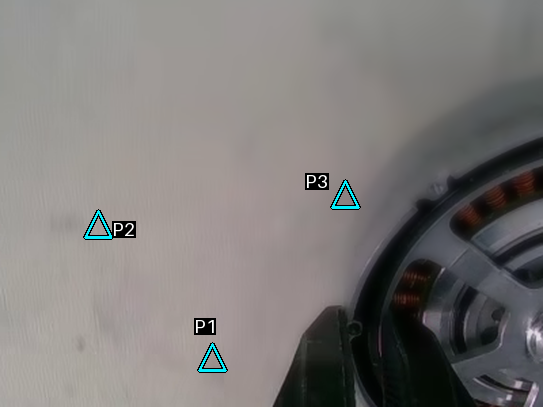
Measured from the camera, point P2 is 12 centimeters away.
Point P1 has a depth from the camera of 13 centimeters.
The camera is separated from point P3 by 12 centimeters.
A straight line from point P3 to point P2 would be 6 centimeters long.
